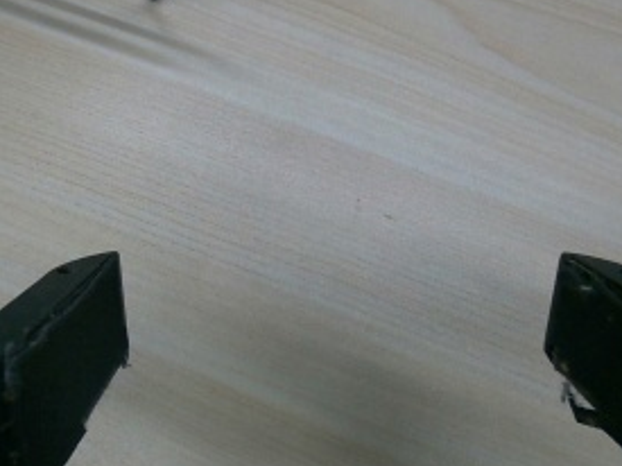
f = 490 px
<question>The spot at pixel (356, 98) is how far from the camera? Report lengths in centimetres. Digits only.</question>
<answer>16.4</answer>
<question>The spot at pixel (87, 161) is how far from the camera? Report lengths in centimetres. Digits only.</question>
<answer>15.2</answer>
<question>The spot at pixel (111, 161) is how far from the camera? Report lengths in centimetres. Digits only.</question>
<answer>15.2</answer>
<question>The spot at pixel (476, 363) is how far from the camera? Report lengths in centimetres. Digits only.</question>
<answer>14.0</answer>
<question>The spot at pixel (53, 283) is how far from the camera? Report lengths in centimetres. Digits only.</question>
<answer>7.7</answer>
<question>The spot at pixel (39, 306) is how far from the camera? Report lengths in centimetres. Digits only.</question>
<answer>7.0</answer>
